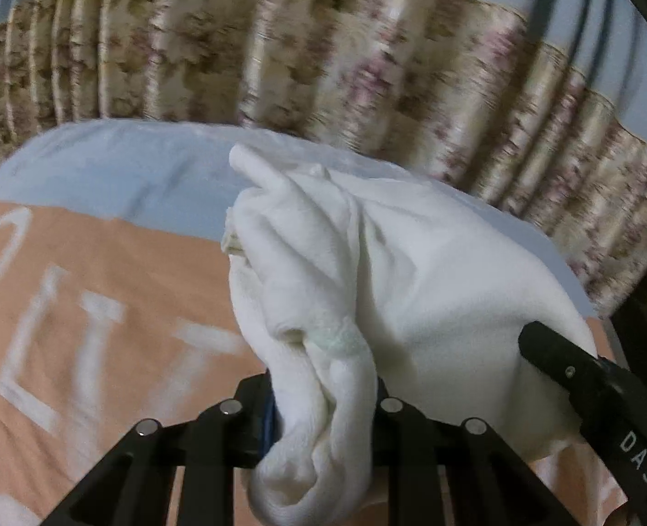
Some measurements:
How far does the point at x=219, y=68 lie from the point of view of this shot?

about 49.4 cm

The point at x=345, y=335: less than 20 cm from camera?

yes

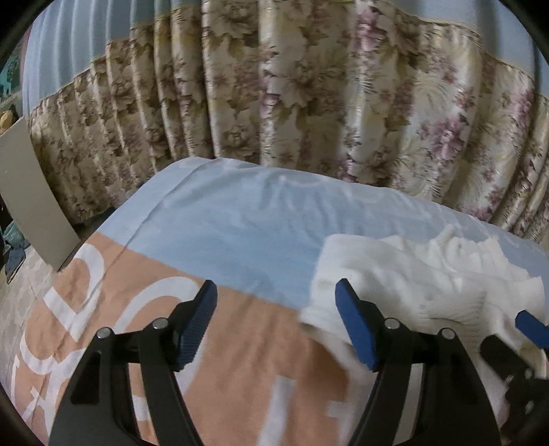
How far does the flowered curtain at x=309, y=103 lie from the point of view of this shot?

about 46.4 cm

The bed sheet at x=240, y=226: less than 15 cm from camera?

no

